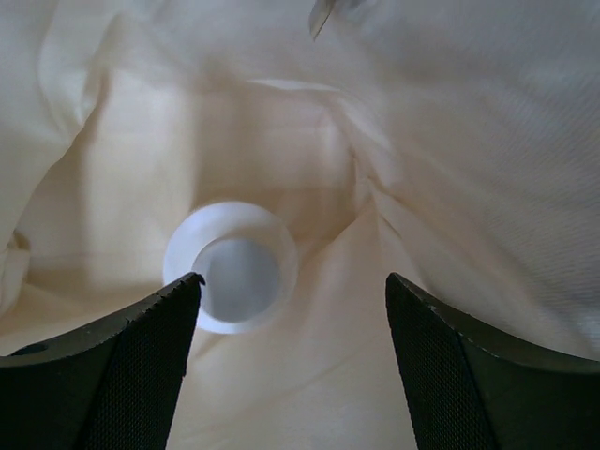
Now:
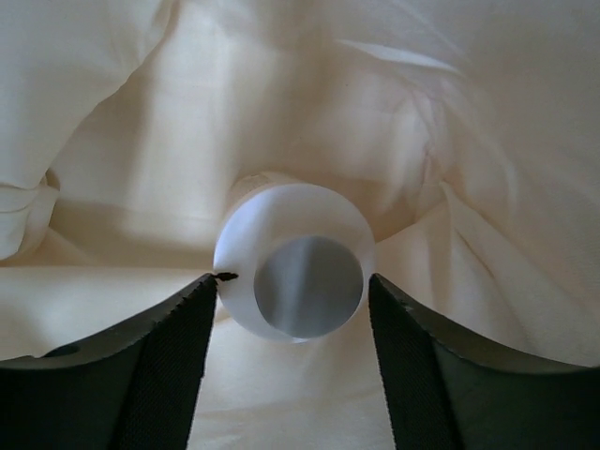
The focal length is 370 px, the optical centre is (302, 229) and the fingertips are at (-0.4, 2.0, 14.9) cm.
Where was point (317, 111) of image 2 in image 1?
[248, 138]
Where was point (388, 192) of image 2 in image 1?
[327, 195]
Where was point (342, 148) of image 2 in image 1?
[278, 165]
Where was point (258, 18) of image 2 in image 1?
[178, 71]
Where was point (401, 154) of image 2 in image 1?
[331, 160]
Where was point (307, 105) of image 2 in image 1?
[237, 135]
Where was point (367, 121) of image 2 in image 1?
[295, 137]
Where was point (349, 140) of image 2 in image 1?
[282, 157]
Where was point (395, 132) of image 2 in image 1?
[321, 143]
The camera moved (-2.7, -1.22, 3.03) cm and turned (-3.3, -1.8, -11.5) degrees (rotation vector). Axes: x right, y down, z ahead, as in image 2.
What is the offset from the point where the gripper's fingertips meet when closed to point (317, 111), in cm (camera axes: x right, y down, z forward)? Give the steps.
Same point in image 1: (248, 138)
Lens distortion: small
Corrected for the turn = (248, 138) rotated by (3.3, 1.8, 11.5) degrees = (281, 108)
Shift in x = 281 − 317 = -36 px
Pixels from centre = 281 − 302 = -21 px
Depth = (focal length × move right − pixels from centre × move ahead) ÷ shift = (370 × (-2.7) − (-21) × 3.03) ÷ (-36) = (-999 − (-63.63)) ÷ (-36) = -935.37 ÷ (-36) = 26.0 cm
Right of the camera = (x − centre x) × depth ÷ focal length = (317 − 302) × 26.0 ÷ 370 = 1.1 cm
Down from the camera = (y − centre y) × depth ÷ focal length = (111 − 229) × 26.0 ÷ 370 = -8.3 cm
Offset = (right, down, depth) − fingertips = (1.1, -8.3, 26.0) − (-0.4, 2.0, 14.9) = (1.5, -10.3, 11.1) cm
Would closing now pinch that exact spot? no
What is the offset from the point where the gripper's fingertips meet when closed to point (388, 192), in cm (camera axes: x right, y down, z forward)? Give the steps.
Same point in image 1: (327, 195)
Lens distortion: small
Corrected for the turn = (327, 195) rotated by (3.3, 1.8, 11.5) degrees = (347, 180)
Shift in x = 347 − 388 = -41 px
Pixels from centre = 347 − 302 = 45 px
Depth = (focal length × move right − pixels from centre × move ahead) ÷ shift = (370 × (-2.7) − 45 × 3.03) ÷ (-41) = (-999 − 136.35) ÷ (-41) = -1135.35 ÷ (-41) = 27.7 cm
Right of the camera = (x − centre x) × depth ÷ focal length = (388 − 302) × 27.7 ÷ 370 = 6.4 cm
Down from the camera = (y − centre y) × depth ÷ focal length = (192 − 229) × 27.7 ÷ 370 = -2.8 cm
Offset = (right, down, depth) − fingertips = (6.4, -2.8, 27.7) − (-0.4, 2.0, 14.9) = (6.8, -4.8, 12.8) cm
Would closing now pinch that exact spot? no
